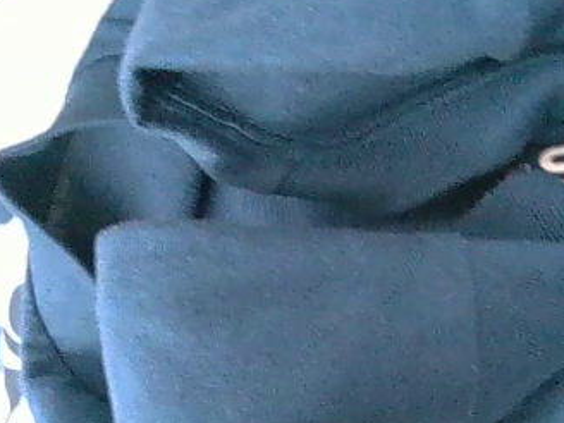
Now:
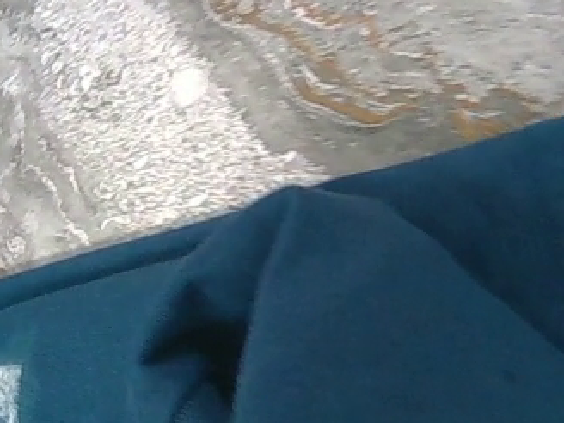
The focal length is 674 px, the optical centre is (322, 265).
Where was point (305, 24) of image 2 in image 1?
out of view
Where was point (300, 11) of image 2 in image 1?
out of view
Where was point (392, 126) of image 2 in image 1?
out of view
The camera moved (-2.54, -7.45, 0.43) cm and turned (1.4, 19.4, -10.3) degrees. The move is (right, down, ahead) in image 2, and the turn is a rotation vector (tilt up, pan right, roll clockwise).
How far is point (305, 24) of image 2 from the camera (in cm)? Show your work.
In image 1: out of view, so can't triangulate
Depth ≈ 18.8 cm
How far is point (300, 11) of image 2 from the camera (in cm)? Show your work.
In image 1: out of view, so can't triangulate
Depth ≈ 18.9 cm
